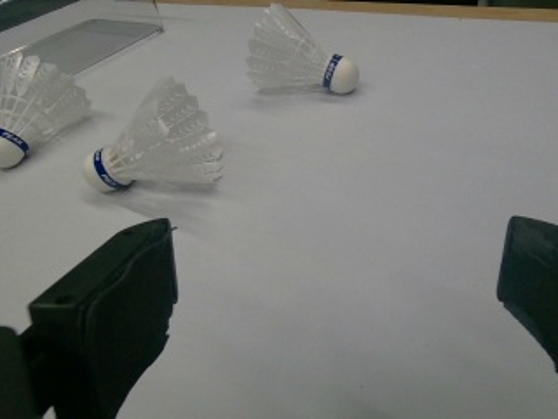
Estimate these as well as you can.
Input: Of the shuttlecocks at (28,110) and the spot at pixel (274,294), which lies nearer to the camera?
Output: The spot at pixel (274,294) is closer.
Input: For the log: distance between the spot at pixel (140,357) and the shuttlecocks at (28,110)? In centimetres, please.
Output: Somewhere around 28.4 cm.
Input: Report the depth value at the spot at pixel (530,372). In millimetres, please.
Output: 129 mm from the camera.
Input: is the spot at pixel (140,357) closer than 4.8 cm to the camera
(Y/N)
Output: N
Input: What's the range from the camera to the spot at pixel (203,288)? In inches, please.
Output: Roughly 7.1 in from the viewpoint.
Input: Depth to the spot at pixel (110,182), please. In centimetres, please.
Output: It's 23.3 cm away.
